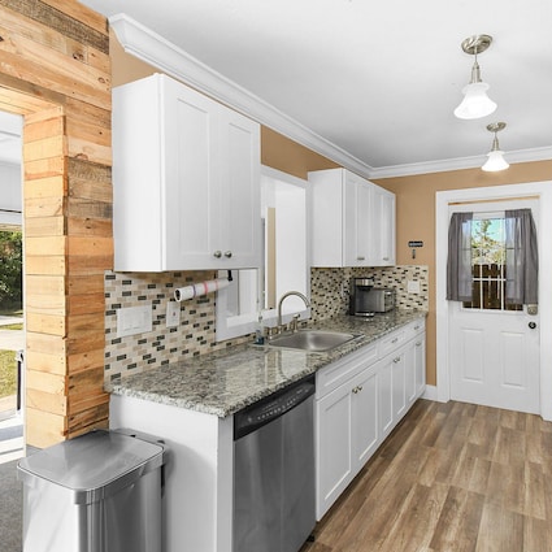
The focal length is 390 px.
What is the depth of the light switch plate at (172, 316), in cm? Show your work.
Edge pixels: (173, 301), (171, 327)
Physical size ≈ 13.2 cm
Size in pixels = √((173 - 171)² + (327 - 301)²) = 26 px
Depth = focal length × physical size / size in pixels = 390 × 13.2 / 26 = 198.0 cm
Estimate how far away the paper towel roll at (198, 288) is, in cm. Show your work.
Edge pixels: (173, 296), (231, 281)
Physical size ≈ 30.6 cm
Size in pixels = √((231 - 173)² + (296 - 281)²) = 60 px
Depth = focal length × physical size / size in pixels = 390 × 30.6 / 60 = 198.9 cm
